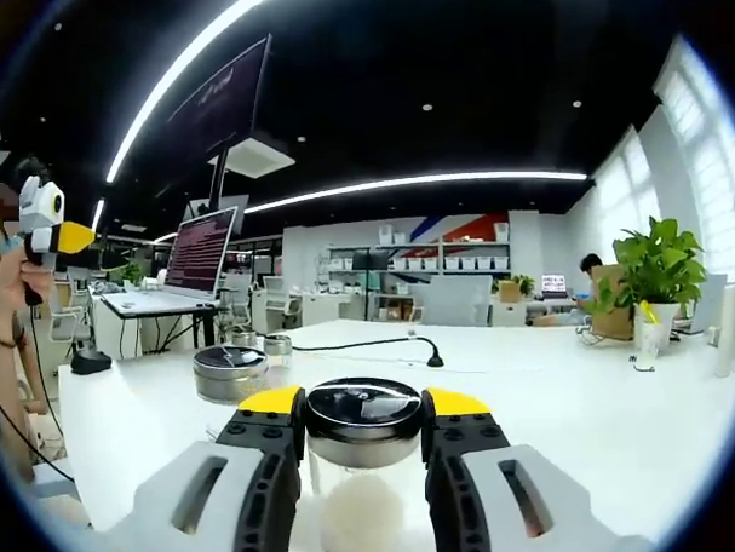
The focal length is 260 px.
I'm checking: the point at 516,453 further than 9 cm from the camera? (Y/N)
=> N
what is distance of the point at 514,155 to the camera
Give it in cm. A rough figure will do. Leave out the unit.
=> 293
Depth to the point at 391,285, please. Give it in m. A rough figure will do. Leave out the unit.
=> 5.58
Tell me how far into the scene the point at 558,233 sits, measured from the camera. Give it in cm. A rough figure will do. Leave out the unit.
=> 408
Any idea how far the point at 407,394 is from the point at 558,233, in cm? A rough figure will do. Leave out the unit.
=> 564
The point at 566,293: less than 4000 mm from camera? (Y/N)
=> Y
